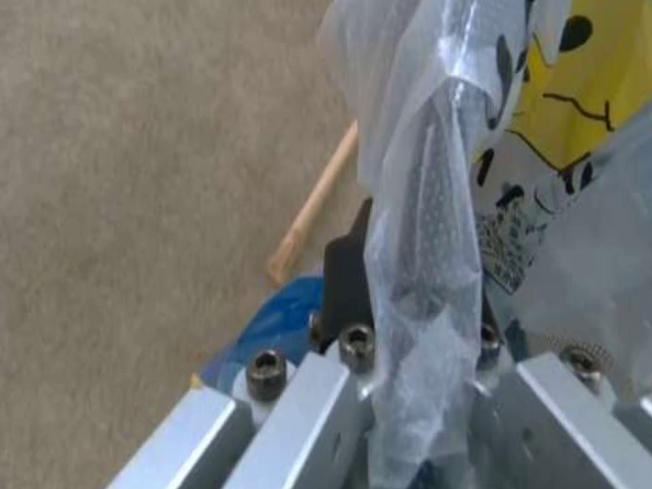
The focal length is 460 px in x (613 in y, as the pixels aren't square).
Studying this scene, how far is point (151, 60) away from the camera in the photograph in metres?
0.497

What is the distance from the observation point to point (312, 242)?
49.2 cm

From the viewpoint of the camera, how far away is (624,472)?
6.5 centimetres

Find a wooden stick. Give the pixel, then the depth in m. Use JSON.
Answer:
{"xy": [316, 203], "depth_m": 0.498}

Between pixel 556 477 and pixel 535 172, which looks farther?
pixel 535 172

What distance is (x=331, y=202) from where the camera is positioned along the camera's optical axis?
0.511 metres

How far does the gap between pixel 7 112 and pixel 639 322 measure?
1.716ft

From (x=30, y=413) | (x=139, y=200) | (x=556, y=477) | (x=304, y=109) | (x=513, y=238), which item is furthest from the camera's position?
(x=304, y=109)

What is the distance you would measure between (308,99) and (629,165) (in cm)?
38.9

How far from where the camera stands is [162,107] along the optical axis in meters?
0.487

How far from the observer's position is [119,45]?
1.614 ft

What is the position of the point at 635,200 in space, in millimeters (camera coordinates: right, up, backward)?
(143, 15, -204)

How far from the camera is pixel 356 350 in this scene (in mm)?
99

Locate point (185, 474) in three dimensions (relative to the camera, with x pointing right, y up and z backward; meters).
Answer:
(-0.022, -0.027, -0.073)

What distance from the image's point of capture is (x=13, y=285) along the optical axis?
16.09 inches

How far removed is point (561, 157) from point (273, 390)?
6.42 inches

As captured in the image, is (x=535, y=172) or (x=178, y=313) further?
(x=178, y=313)

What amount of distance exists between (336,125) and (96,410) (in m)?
0.328
